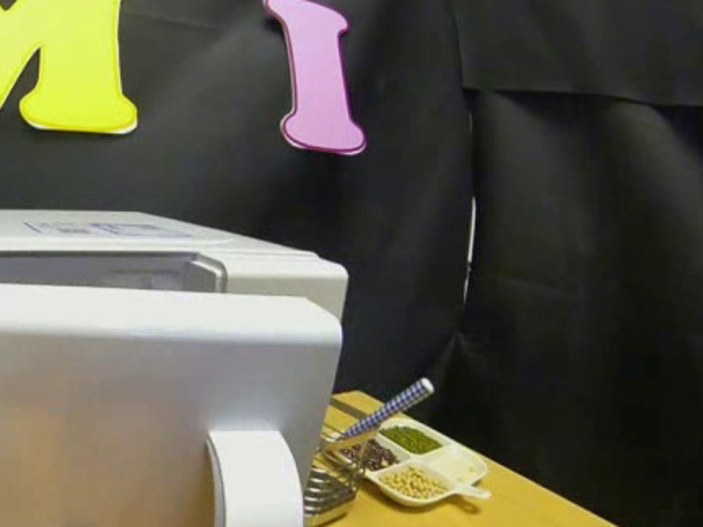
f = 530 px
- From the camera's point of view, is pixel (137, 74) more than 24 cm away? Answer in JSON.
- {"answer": true}
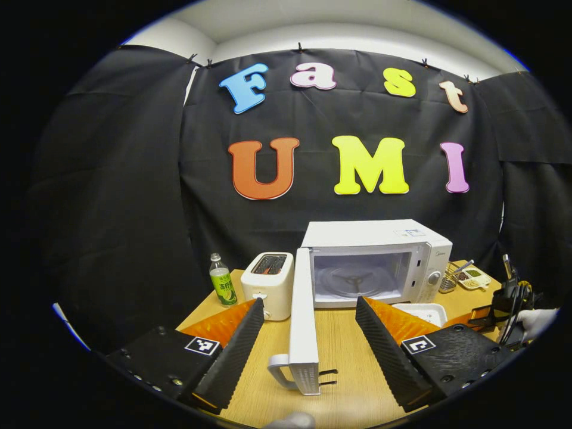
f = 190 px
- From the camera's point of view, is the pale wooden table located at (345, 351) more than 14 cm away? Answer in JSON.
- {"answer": true}
